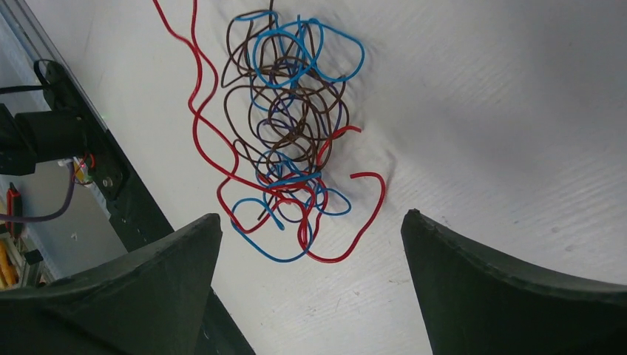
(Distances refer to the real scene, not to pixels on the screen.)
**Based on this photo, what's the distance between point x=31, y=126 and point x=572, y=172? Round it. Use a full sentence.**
In the real scene, point x=31, y=126 and point x=572, y=172 are separated by 52 cm, point to point.

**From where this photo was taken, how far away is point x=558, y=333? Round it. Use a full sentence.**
Judging by eye, point x=558, y=333 is 6 cm from the camera.

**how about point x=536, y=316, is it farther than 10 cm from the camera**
No.

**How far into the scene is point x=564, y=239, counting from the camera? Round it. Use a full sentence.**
The range from the camera to point x=564, y=239 is 17 cm.

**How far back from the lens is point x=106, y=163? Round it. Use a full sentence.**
The scene depth at point x=106, y=163 is 41 cm.

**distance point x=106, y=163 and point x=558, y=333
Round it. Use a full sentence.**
The distance from point x=106, y=163 to point x=558, y=333 is 48 cm.

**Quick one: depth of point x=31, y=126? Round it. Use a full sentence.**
Looking through the camera, point x=31, y=126 is about 38 cm away.

